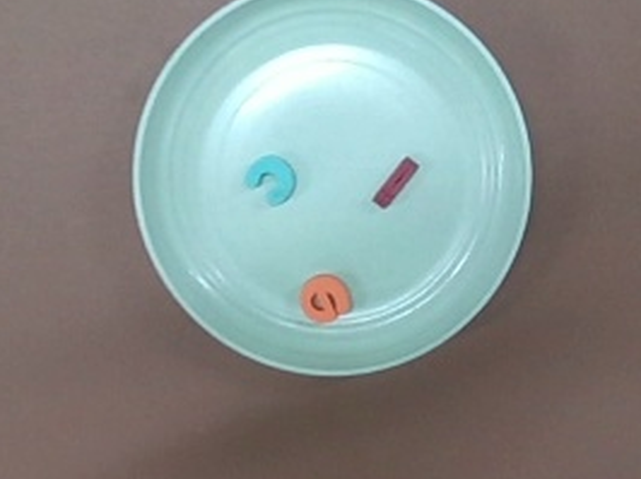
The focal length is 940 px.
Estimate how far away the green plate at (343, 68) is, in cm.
46.5
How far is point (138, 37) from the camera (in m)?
0.465
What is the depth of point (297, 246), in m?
0.489
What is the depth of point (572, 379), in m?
0.519
